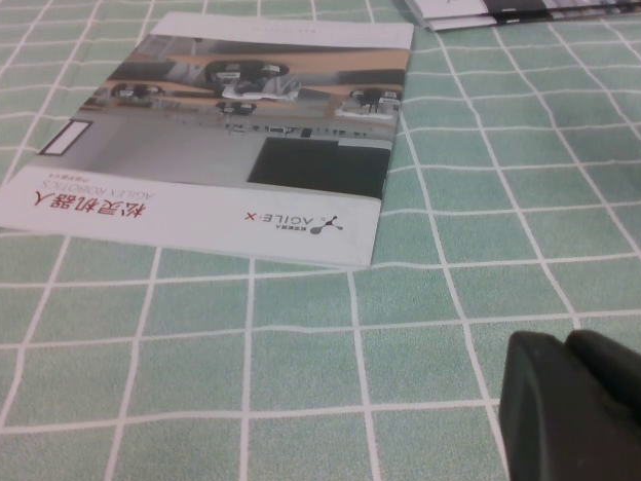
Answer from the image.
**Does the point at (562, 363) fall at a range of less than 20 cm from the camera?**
yes

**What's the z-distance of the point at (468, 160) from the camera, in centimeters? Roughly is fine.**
approximately 38 cm

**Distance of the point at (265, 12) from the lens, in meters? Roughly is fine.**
approximately 0.55 m

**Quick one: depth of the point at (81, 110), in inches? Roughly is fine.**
approximately 17 in

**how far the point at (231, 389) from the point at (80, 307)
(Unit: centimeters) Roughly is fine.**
approximately 9 cm

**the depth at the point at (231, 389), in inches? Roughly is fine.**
approximately 10 in

